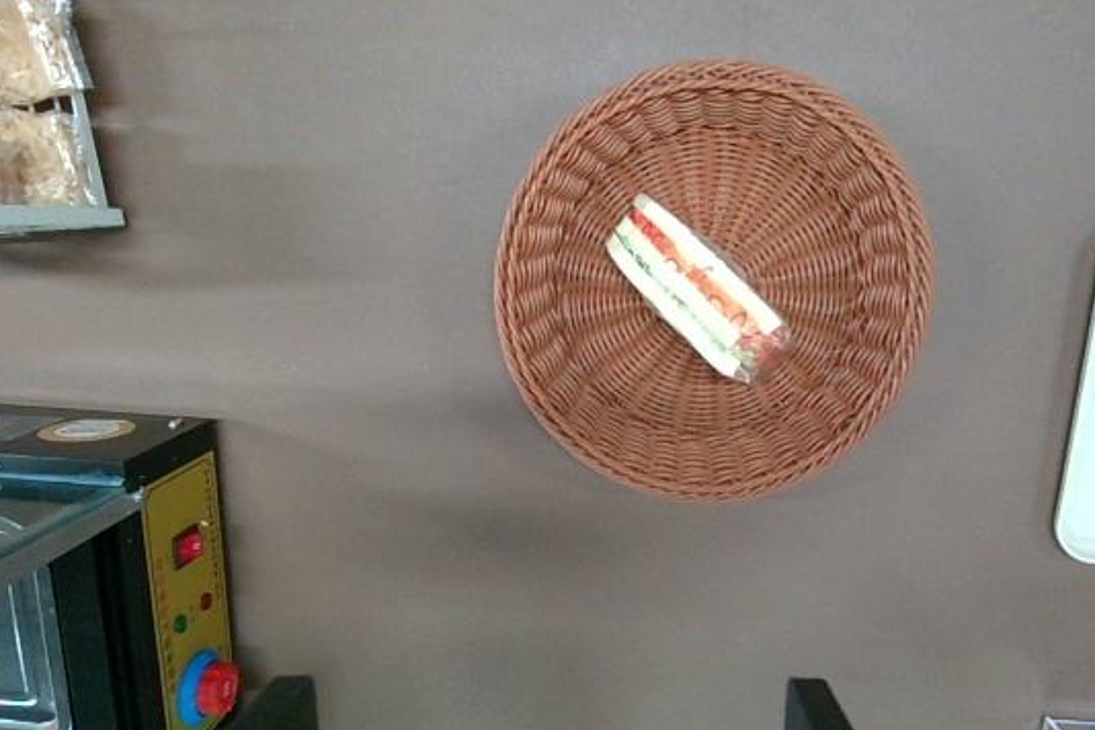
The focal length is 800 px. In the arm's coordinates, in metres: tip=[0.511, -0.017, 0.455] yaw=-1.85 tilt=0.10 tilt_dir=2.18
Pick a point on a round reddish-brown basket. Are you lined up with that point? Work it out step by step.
Round reddish-brown basket: at (573, 343)
Where the gripper would land: (633, 362)
Offset right in the picture ~ -0.045 m
Offset up in the picture ~ 0.014 m
Picture right, in the arm's axes = (cos(yaw), sin(yaw)) = (cos(-1.85), sin(-1.85)) = (-0.276, -0.961)
Picture up, in the arm's axes = (-sin(yaw), cos(yaw)) = (0.961, -0.276)
Move = offset right * picture right + offset up * picture up = -0.045 * (-0.276, -0.961) + 0.014 * (0.961, -0.276) = (0.026, 0.039) m
Target = tip + move = (0.511, -0.017) + (0.026, 0.039) = (0.537, 0.022) m
Length of the move = sqrt(0.026**2 + 0.039**2) = 0.047 m
Lined up (within 0.02 m)? 0.047 >= 0.02, so no
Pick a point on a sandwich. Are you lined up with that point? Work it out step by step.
Sandwich: at (698, 288)
Where the gripper would land: (633, 362)
Offset right in the picture ~ 0.045 m
Offset up in the picture ~ 0.059 m
Picture right, in the arm's axes = (cos(yaw), sin(yaw)) = (cos(-1.85), sin(-1.85)) = (-0.276, -0.961)
Picture up, in the arm's axes = (-sin(yaw), cos(yaw)) = (0.961, -0.276)
Move = offset right * picture right + offset up * picture up = 0.045 * (-0.276, -0.961) + 0.059 * (0.961, -0.276) = (0.044, -0.060) m
Target = tip + move = (0.511, -0.017) + (0.044, -0.060) = (0.555, -0.077) m
Length of the move = sqrt(0.044**2 + (-0.060)**2) = 0.074 m
Lined up (within 0.02 m)? 0.074 >= 0.02, so no
